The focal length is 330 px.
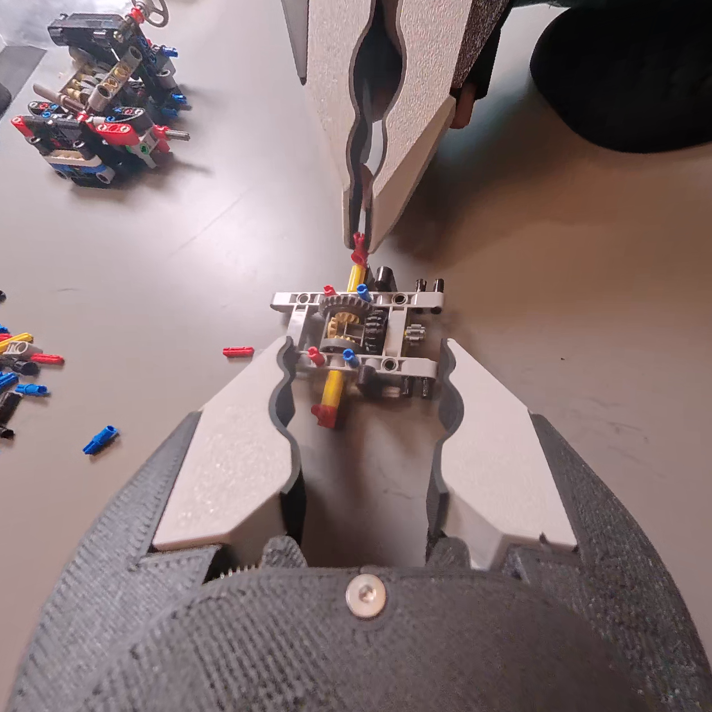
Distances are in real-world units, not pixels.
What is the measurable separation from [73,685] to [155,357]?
0.157 m

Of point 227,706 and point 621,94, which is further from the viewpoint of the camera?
point 621,94

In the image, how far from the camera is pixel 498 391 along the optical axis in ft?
0.321

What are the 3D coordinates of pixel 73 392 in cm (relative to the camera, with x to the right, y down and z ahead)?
(-14.6, 2.0, 17.6)

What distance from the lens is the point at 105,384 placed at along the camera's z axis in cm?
17.6

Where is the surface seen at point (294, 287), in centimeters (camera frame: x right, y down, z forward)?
(-3.4, -3.7, 18.6)

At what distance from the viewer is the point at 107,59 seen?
234 mm

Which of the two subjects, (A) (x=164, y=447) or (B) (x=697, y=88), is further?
(B) (x=697, y=88)

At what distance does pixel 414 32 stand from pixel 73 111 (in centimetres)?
22.7

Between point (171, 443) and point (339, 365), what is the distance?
0.076 metres

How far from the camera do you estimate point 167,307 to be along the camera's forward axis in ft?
0.625

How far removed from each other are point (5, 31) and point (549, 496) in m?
0.535

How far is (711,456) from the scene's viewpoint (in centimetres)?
12.8

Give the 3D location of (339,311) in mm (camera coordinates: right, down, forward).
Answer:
(-8, -20, 153)

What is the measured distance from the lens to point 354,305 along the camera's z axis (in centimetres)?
14.6

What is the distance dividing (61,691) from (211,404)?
0.060m

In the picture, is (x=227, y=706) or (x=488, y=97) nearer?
(x=227, y=706)

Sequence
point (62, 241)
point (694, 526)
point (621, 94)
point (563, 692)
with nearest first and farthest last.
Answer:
point (563, 692), point (694, 526), point (621, 94), point (62, 241)

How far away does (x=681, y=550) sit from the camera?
11.7 cm

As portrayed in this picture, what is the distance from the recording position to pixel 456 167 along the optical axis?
205 millimetres

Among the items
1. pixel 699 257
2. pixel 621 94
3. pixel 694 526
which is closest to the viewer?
pixel 694 526

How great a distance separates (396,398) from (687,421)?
4.89 inches

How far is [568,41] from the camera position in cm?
20.9
